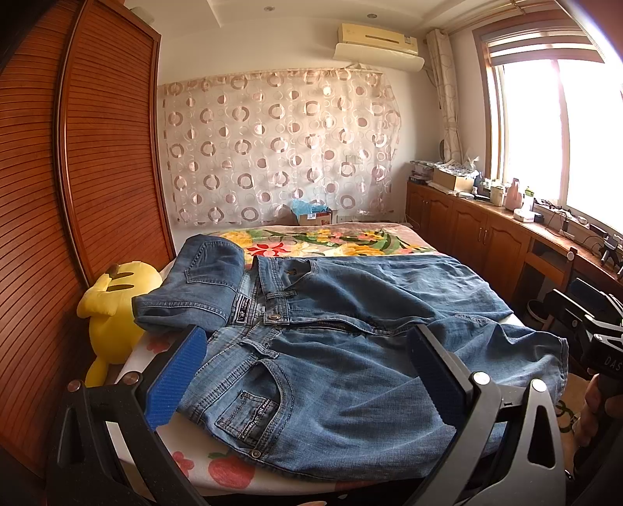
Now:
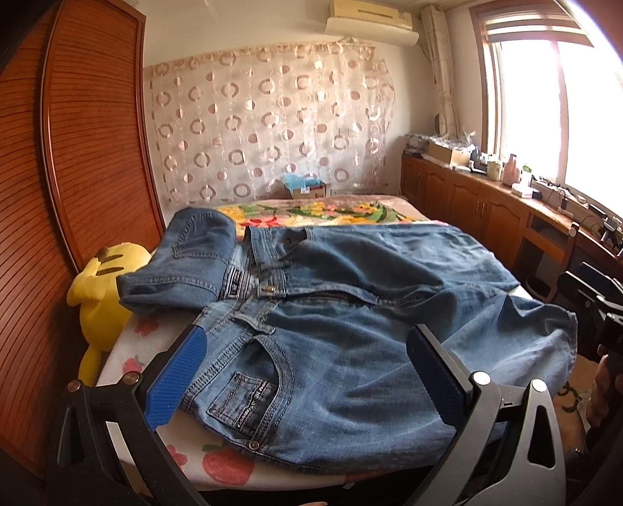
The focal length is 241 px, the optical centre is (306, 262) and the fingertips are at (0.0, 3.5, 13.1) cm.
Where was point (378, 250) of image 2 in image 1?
[376, 283]
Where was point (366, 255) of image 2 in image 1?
[365, 288]
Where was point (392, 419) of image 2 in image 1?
[379, 435]
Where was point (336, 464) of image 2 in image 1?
[327, 472]
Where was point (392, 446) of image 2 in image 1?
[377, 459]
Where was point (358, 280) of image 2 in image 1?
[356, 311]
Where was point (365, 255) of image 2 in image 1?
[364, 287]
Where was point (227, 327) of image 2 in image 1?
[235, 351]
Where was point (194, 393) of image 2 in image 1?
[204, 406]
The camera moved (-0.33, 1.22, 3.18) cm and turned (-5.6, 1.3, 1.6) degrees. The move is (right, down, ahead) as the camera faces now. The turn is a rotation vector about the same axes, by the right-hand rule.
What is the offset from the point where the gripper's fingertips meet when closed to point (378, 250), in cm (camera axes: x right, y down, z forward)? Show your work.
In image 1: (376, 283)
Lens distortion: small
Corrected for the turn = (376, 283) rotated by (5.6, -1.3, -1.6) degrees = (370, 257)
Disparity in x = 370 - 378 = -8 px, too small to triangulate
Depth ≈ 36.6 cm
Right of the camera ≈ 11.3 cm
Down from the camera ≈ -1.8 cm
From the fingertips = (right, down, depth) - fingertips = (11.3, -1.8, 36.6) - (0.0, 3.5, 13.1) = (11.3, -5.3, 23.5) cm
Between the fingers? no
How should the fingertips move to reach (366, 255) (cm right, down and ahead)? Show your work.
In image 1: (365, 288)
Lens distortion: small
Corrected for the turn = (365, 288) rotated by (5.6, -1.3, -1.6) degrees = (359, 263)
Disparity in y = 263 - 255 = 8 px, too small to triangulate
Depth ≈ 36.9 cm
Right of the camera = (x - centre x) × depth / focal length = (366 - 306) × 36.9 / 241 = 9.2 cm
Down from the camera = (y - centre y) × depth / focal length = (255 - 262) × 36.9 / 241 = -1.1 cm
From the fingertips = (right, down, depth) - fingertips = (9.2, -1.1, 36.9) - (0.0, 3.5, 13.1) = (9.2, -4.6, 23.8) cm
Between the fingers? no
